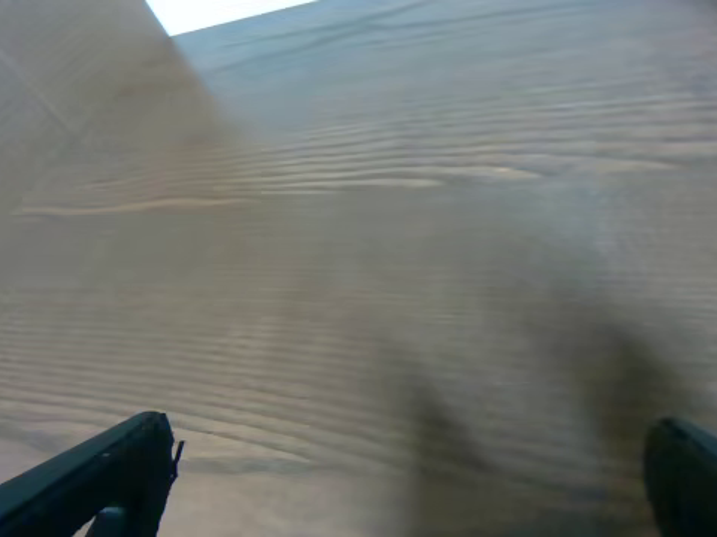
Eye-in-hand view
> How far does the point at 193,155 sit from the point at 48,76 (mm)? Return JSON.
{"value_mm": 234}
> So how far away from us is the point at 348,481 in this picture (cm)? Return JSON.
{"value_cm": 21.8}
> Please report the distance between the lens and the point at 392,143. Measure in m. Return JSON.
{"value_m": 0.363}
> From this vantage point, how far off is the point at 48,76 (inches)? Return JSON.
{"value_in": 22.0}
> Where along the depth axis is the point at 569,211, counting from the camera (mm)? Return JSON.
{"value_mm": 263}
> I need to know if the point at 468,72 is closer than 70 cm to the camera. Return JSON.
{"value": true}
